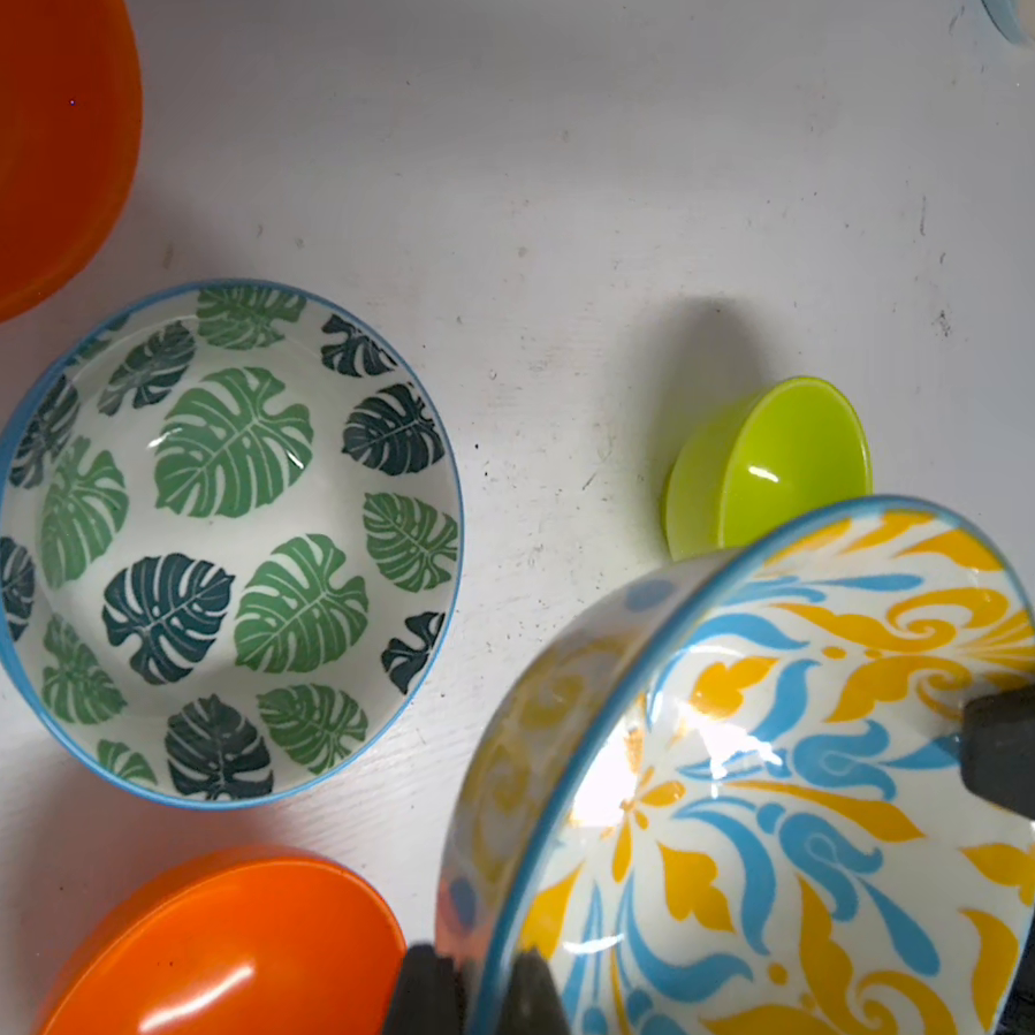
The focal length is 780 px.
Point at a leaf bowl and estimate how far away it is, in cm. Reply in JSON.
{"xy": [222, 501], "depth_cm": 22.9}
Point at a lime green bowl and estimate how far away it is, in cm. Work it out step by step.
Position in the image: (775, 458)
Opposite edges: (664, 505), (860, 423)
Apparent span = √((860 - 664)² + (505 - 423)²) = 212 px
Actual span ≈ 10.0 cm
Depth = focal length × actual span / apparent span = 780 × 10.0 / 212 = 36.8 cm
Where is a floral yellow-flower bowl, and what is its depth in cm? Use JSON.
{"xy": [721, 828], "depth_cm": 15.9}
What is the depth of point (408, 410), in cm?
21.7
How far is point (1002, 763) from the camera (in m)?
0.131
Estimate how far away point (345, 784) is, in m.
0.288
